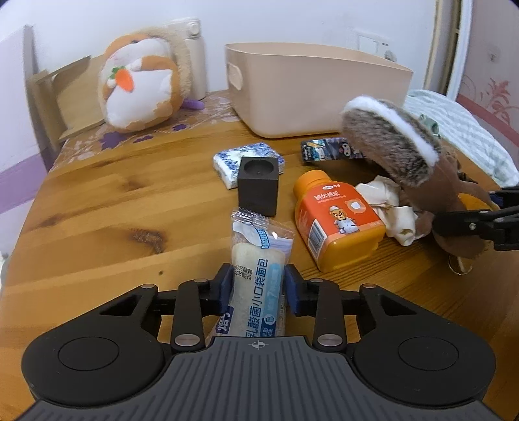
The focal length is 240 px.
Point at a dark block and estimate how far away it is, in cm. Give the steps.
Pixel: (258, 176)
Edges: (237, 185), (278, 187)
Size in the image = √((278 - 237)² + (187 - 185)²) = 41 px
Physical size ≈ 3.2 cm
Distance from the camera = focal length · physical size / size in the image = 240 · 3.2 / 41 = 18.7 cm
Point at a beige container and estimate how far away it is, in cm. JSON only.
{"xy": [285, 88], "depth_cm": 25.7}
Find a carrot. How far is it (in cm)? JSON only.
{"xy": [123, 78], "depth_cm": 26.9}
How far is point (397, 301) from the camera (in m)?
0.077
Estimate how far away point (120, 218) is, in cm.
21.1
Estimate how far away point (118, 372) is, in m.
0.042
